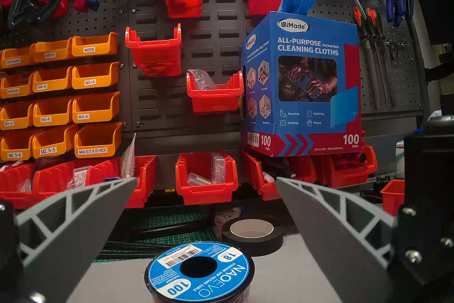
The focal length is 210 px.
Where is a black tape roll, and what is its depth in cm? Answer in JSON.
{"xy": [258, 237], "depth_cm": 34.8}
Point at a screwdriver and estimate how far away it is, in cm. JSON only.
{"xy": [374, 20], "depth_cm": 56.2}
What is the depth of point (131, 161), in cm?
39.9
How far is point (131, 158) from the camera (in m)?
0.402
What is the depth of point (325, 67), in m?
0.349
